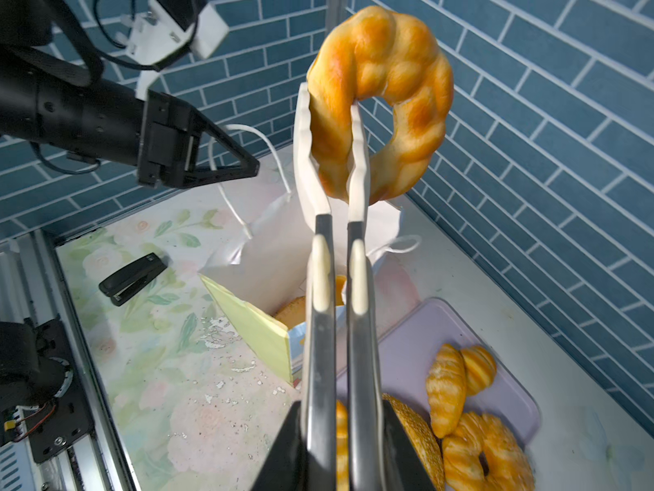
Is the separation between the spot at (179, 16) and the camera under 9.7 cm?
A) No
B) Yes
A

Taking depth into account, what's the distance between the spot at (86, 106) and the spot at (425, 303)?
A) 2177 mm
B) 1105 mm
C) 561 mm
C

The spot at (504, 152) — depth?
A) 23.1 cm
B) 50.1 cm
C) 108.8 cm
B

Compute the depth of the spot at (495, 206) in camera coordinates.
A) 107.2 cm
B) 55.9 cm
B

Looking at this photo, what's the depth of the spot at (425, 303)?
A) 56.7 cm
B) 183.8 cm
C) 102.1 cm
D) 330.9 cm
A

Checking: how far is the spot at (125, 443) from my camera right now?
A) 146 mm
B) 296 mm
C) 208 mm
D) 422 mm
D

